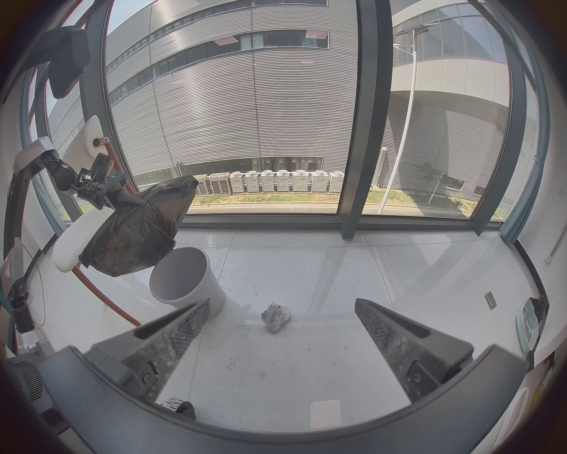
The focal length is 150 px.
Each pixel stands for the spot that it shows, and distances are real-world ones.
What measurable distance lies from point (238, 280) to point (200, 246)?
1.160 ft

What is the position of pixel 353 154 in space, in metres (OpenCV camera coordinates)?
(0.342, -0.356, 0.664)

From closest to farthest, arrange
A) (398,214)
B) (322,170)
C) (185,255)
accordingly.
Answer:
(185,255) < (322,170) < (398,214)

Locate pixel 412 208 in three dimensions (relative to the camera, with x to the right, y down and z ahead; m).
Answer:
(0.919, -0.139, 0.886)

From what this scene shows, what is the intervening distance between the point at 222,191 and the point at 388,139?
98.0cm

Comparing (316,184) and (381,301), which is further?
(316,184)

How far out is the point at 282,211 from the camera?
3.130 feet

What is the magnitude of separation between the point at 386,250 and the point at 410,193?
1.433 feet

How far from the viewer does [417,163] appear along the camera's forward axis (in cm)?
69.1

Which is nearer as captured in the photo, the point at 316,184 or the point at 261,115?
the point at 261,115

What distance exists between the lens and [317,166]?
2.505 feet

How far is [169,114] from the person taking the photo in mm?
566

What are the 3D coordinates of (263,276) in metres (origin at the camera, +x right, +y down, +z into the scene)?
(-0.090, 0.228, 0.697)

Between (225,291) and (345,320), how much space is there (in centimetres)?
52.7

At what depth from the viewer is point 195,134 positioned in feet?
2.14

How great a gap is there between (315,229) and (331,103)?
67.8 cm

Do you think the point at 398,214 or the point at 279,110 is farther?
the point at 398,214

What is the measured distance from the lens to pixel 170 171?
78.0 centimetres

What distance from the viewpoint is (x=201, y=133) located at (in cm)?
65.0

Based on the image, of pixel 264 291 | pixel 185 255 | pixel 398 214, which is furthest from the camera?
pixel 398 214

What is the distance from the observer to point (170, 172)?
0.78 meters

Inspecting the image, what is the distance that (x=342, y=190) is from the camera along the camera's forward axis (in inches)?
32.87

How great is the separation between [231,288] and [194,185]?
468 mm
